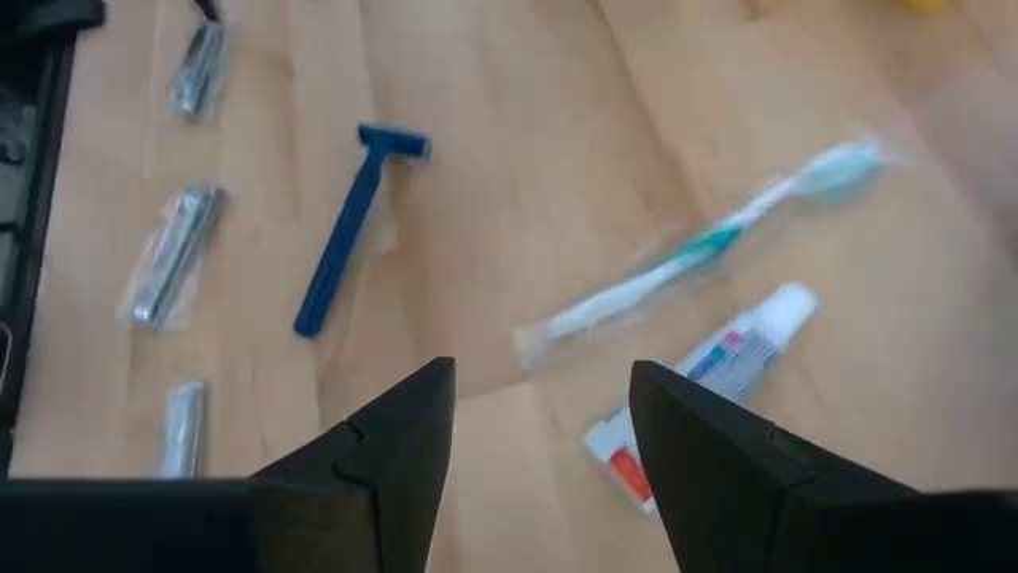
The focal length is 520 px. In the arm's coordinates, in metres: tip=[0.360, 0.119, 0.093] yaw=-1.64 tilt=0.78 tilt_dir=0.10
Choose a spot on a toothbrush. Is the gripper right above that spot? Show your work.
Toothbrush: pixel (699, 253)
Going straight down, the gripper lands at: (575, 441)
Offset right in the image ≈ 0.056 m
Offset up in the image ≈ 0.076 m
Image right, in the arm's axes = (cos(yaw), sin(yaw)) = (cos(-1.64), sin(-1.64)) = (-0.069, -0.998)
Image up, in the arm's axes = (-sin(yaw), cos(yaw)) = (0.998, -0.069)
Move = offset right × image right + offset up × image up = 0.056 × (-0.069, -0.998) + 0.076 × (0.998, -0.069) = (0.072, -0.061) m
Target = tip + move = (0.360, 0.119) + (0.072, -0.061) = (0.432, 0.058) m
Distance to move = √(0.072² + (-0.061)²) = 0.094 m
Lined up (within 0.02 m)? 0.094 ≥ 0.02, so no
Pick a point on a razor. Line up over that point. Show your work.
Razor: pixel (345, 231)
Going straight down, the gripper lands at: (575, 441)
Offset right in the image ≈ -0.103 m
Offset up in the image ≈ 0.095 m
Image right, in the arm's axes = (cos(yaw), sin(yaw)) = (cos(-1.64), sin(-1.64)) = (-0.069, -0.998)
Image up, in the arm's axes = (-sin(yaw), cos(yaw)) = (0.998, -0.069)
Move = offset right × image right + offset up × image up = -0.103 × (-0.069, -0.998) + 0.095 × (0.998, -0.069) = (0.102, 0.096) m
Target = tip + move = (0.360, 0.119) + (0.102, 0.096) = (0.462, 0.215) m
Distance to move = √(0.102² + 0.096²) = 0.140 m
Lined up to begin with (within 0.02 m)? 0.140 ≥ 0.02, so no
